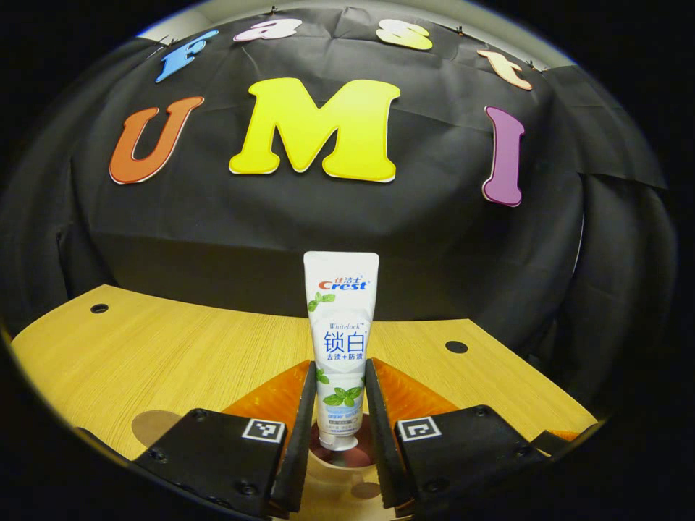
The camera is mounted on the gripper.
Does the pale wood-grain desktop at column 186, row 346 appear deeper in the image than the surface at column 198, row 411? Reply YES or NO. YES
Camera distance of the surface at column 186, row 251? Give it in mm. 412 millimetres
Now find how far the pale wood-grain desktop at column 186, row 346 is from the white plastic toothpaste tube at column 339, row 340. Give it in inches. 13.7 inches
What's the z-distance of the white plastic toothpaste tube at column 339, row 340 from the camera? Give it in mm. 115 millimetres
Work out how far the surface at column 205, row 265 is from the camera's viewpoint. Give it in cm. 42.9 centimetres
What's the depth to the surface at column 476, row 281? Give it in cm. 51.3 centimetres
